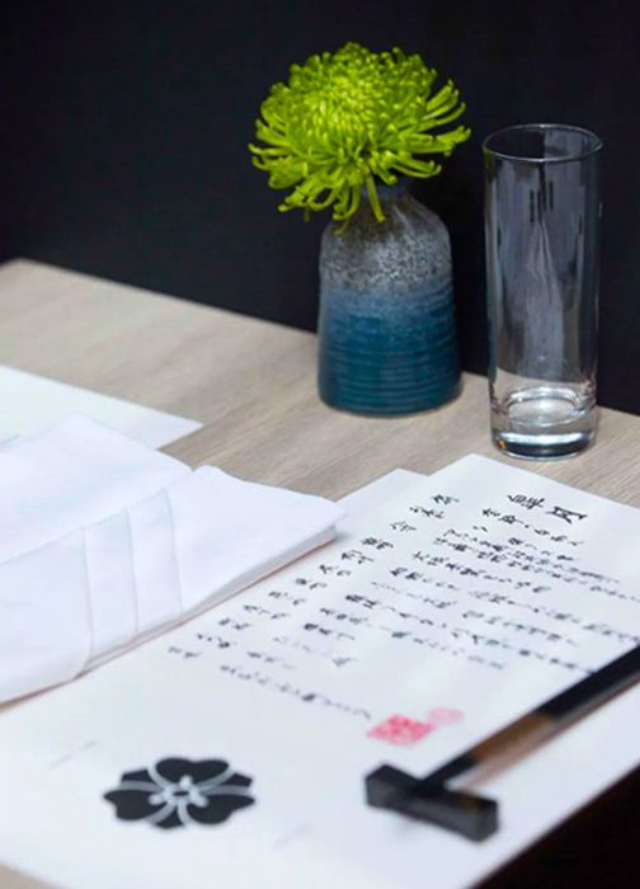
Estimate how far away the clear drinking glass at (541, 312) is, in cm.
143.6
